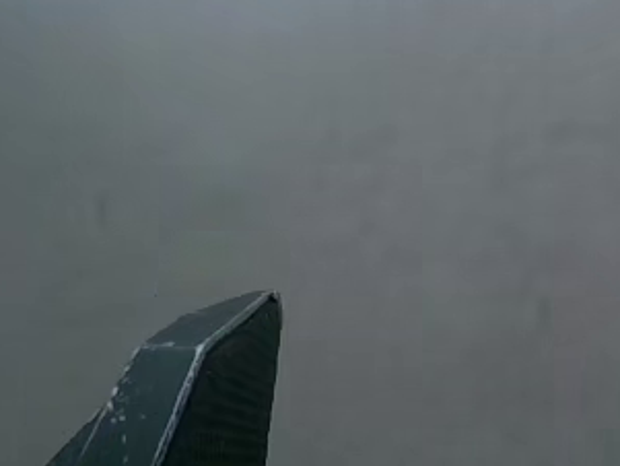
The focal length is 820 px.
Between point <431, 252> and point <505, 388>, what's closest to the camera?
point <505, 388>
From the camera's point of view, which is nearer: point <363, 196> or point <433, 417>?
point <433, 417>
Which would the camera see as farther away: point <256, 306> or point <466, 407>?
point <466, 407>
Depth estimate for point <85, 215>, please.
about 15.0 cm
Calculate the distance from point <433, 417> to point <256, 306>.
about 4.7 cm
